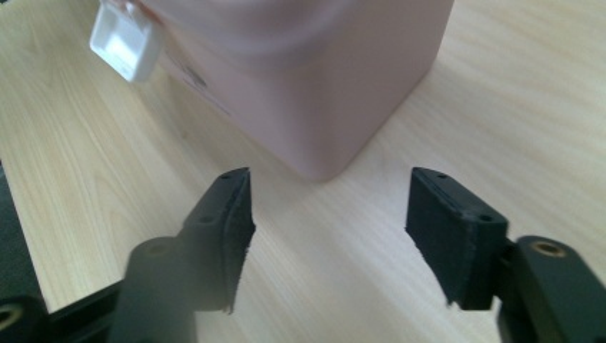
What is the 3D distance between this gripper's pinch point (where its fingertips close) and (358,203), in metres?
0.102

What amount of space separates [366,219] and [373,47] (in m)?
0.107

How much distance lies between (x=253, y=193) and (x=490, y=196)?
0.516ft

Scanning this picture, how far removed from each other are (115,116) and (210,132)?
103 millimetres

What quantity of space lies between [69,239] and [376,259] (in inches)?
9.17

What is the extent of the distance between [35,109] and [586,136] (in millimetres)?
467

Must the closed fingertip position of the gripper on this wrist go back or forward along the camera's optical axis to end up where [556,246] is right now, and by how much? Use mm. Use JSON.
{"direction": "back", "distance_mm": 48}

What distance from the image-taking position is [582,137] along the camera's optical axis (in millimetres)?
196

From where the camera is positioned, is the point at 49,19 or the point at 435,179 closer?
the point at 435,179

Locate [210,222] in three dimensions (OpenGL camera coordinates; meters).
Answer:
(-0.021, -0.012, -0.070)

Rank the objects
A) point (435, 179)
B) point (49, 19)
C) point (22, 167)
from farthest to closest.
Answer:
point (49, 19), point (22, 167), point (435, 179)

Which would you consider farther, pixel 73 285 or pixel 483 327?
pixel 73 285

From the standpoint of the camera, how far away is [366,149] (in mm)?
223

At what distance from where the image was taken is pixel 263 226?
0.707 ft

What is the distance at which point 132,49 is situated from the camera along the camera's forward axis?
0.609 feet

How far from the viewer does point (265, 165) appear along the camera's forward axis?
0.235 meters

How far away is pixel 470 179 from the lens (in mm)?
200

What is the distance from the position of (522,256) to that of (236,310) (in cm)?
17.4

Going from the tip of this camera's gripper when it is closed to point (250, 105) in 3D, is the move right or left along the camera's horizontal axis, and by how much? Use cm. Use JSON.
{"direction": "left", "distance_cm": 3.8}

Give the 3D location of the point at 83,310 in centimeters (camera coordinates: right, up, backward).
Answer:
(-4.3, -2.7, -6.0)

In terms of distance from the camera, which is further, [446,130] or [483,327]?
[446,130]

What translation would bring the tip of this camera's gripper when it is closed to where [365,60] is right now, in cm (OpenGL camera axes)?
(2.1, 6.0, -3.7)

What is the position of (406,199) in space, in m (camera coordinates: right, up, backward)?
(0.068, -0.019, -0.203)

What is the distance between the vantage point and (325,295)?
0.624 ft

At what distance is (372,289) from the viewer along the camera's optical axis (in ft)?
0.610

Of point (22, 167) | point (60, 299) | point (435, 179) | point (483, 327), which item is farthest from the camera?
point (22, 167)

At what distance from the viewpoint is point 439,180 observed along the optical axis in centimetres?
9.0
